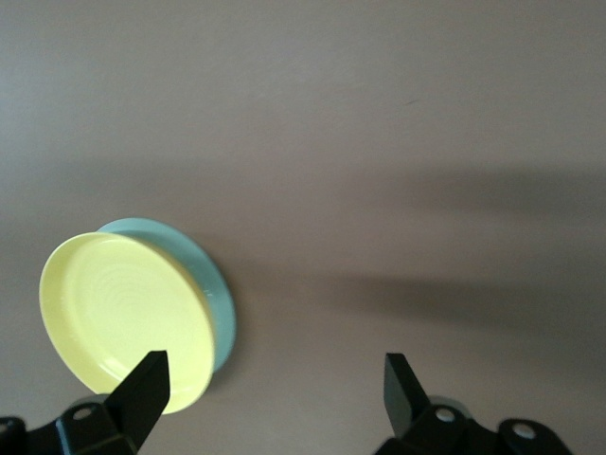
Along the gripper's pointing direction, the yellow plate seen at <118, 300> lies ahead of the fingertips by 18 centimetres.
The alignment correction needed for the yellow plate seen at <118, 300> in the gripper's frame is 16 centimetres to the left and 3 centimetres down.
